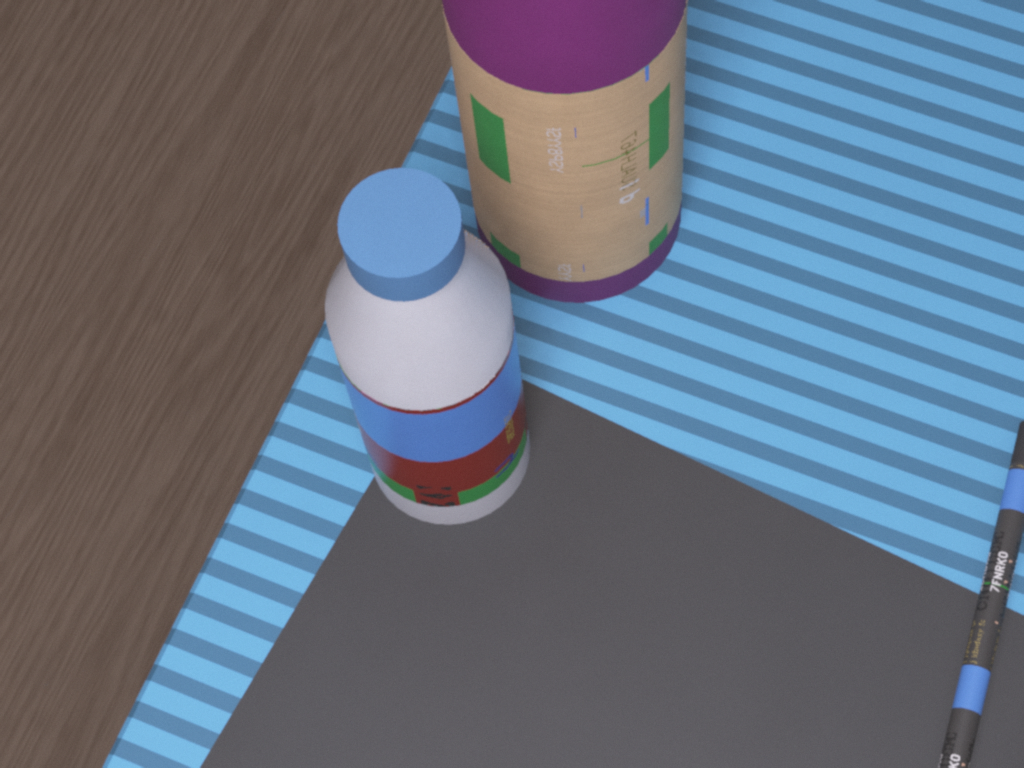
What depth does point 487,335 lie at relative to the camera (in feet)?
1.806

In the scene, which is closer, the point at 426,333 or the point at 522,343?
the point at 426,333

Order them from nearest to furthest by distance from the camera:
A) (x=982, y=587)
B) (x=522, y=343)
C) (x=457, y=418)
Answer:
(x=457, y=418) → (x=982, y=587) → (x=522, y=343)

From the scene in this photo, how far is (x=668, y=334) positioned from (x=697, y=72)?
0.095 m

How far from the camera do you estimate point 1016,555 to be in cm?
62.3

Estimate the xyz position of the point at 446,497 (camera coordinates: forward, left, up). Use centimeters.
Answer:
(62.3, 1.9, -3.3)

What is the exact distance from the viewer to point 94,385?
5.538ft

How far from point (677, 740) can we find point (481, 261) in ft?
0.517

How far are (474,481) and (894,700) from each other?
0.443 feet

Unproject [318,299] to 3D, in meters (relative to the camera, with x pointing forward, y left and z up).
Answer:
(1.707, 0.153, 0.067)

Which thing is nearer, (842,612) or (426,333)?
(426,333)

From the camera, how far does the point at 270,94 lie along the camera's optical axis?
70.34 inches

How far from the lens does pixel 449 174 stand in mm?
693

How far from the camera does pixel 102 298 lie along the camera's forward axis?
1.719m

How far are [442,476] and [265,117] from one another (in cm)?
121.0

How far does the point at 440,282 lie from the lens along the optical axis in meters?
0.524

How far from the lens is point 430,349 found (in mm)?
542

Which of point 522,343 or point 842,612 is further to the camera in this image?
point 522,343

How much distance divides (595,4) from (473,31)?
0.035m

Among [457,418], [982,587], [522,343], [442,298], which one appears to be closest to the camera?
[442,298]

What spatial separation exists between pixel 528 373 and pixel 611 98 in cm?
12.3

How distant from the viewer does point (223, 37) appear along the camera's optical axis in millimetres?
1812

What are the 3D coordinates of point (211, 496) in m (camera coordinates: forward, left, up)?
(1.644, 0.229, -0.086)
